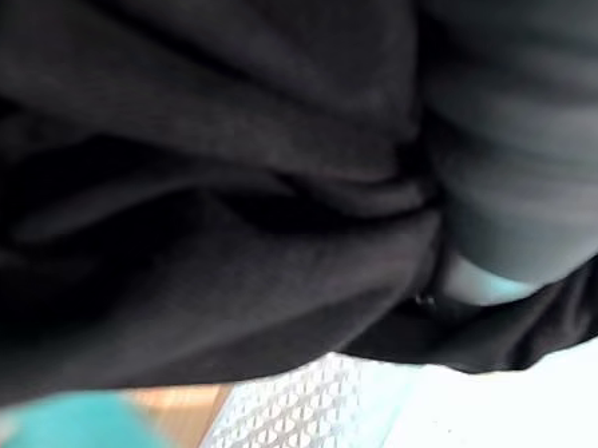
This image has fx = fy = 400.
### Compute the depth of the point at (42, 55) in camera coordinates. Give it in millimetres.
50 millimetres

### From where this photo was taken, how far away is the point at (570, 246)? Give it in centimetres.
7.4 centimetres

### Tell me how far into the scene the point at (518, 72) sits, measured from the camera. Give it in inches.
2.3 inches

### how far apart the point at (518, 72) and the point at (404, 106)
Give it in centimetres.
1.7 centimetres

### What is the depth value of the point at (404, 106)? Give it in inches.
2.6 inches

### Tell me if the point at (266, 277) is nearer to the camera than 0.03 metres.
No

